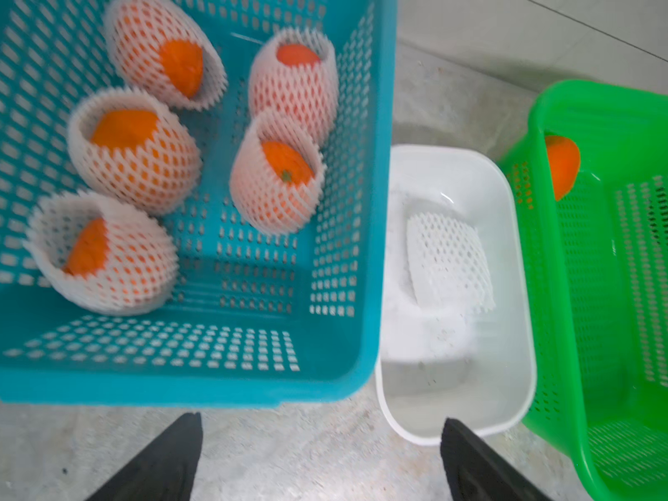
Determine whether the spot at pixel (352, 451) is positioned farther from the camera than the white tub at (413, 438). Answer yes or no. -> yes
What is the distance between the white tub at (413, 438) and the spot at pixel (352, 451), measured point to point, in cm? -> Close to 7.3cm.
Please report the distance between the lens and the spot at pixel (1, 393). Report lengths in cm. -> About 12.5cm from the camera.
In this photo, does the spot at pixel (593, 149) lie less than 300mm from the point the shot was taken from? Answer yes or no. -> no
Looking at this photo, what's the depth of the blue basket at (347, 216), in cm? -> That's 22.2cm.
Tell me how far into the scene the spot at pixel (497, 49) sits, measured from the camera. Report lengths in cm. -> It's about 38.6cm away.
